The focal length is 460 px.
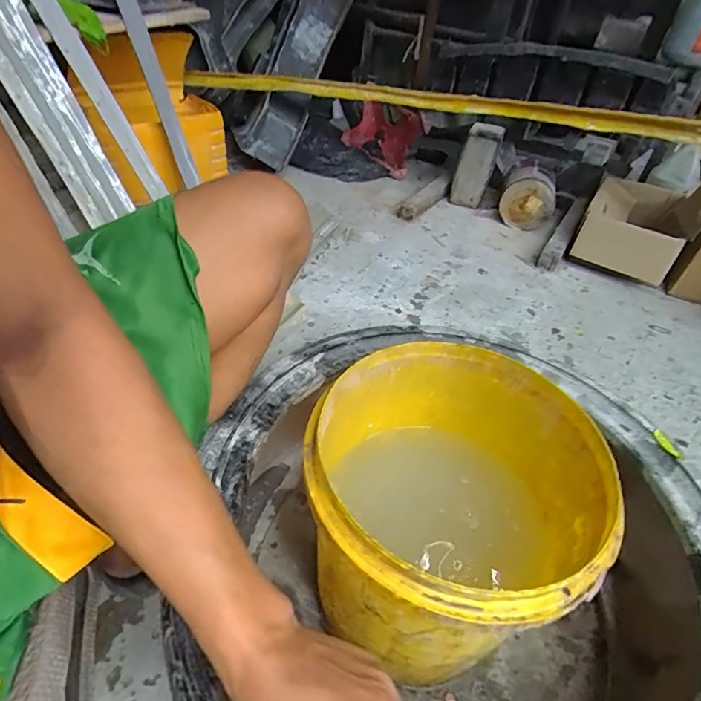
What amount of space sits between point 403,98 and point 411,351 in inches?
48.01

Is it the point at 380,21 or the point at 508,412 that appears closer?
the point at 508,412

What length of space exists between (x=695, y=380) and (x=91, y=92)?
152.8cm

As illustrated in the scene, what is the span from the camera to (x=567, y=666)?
22.51 inches

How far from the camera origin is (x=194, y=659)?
348 mm

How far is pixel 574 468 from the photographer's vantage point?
1.590 ft

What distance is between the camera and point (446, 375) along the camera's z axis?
57.2 cm

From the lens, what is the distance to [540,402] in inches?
20.17

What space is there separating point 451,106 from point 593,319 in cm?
77.9

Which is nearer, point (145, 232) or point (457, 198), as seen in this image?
point (145, 232)

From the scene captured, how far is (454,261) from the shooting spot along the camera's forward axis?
135.5cm

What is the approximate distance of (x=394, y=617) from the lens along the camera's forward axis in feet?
1.321

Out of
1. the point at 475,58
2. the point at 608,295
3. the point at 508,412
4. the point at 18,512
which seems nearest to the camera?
the point at 18,512

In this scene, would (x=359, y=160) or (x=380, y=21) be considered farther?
(x=380, y=21)

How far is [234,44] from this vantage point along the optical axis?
2169 millimetres

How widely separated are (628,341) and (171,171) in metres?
1.293

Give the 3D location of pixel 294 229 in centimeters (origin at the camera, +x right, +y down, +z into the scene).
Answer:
(-5.4, -11.6, 43.7)

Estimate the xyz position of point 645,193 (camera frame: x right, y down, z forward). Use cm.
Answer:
(100.5, -53.5, 155.4)

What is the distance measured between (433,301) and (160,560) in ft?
3.241

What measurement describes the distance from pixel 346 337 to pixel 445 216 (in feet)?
3.717

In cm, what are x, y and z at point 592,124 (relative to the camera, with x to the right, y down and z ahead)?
(68.2, -63.6, 128.4)

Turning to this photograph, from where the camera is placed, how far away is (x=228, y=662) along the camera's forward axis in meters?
0.273

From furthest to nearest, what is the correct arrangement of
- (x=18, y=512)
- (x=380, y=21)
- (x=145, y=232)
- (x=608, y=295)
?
(x=380, y=21) > (x=608, y=295) > (x=145, y=232) > (x=18, y=512)
